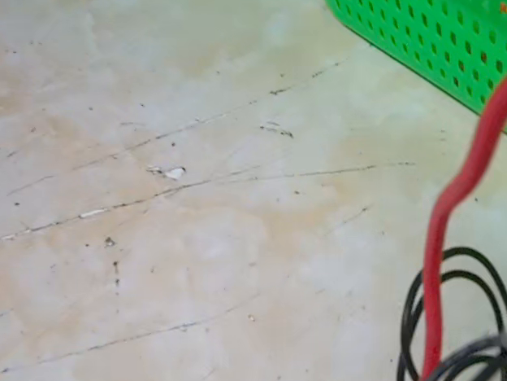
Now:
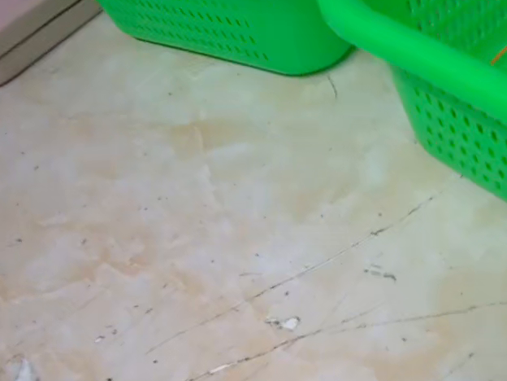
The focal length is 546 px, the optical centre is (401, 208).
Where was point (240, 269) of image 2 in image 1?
[123, 119]
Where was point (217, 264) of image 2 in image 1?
[96, 111]
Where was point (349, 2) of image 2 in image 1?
out of view
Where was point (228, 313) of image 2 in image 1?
[106, 159]
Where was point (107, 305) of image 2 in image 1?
out of view
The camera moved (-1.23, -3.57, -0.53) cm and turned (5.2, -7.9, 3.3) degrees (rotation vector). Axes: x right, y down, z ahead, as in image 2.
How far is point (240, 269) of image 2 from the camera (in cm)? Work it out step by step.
Match in image 1: (123, 119)
Lens distortion: small, but non-square pixels can throw off triangulation
Depth by eye ≈ 26.2 cm
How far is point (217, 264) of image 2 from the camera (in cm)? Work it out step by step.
Match in image 1: (96, 111)
Lens distortion: small, but non-square pixels can throw off triangulation
Depth by eye ≈ 26.5 cm
